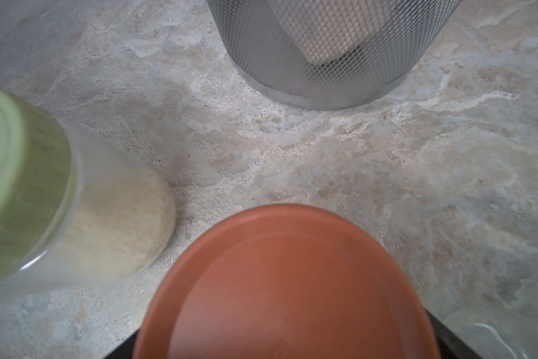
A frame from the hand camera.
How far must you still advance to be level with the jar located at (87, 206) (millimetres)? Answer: 21
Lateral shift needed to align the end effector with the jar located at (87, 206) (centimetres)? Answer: 9.6 to the left
